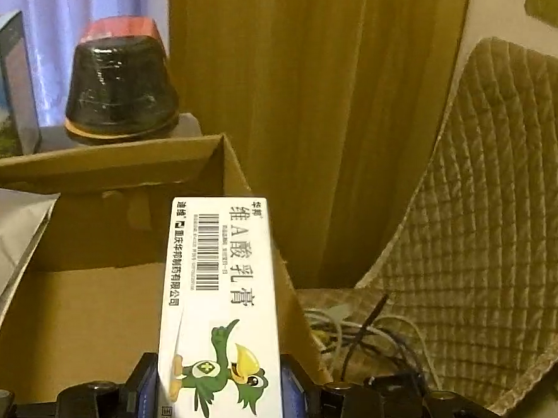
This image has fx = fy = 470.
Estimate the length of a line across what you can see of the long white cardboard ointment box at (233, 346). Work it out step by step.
Actual size ≈ 3.6 cm
Edges: (159, 346), (278, 346)
Apparent size = 278 − 159 = 119 px
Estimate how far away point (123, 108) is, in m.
0.47
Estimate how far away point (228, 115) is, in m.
0.74
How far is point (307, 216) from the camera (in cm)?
90.7
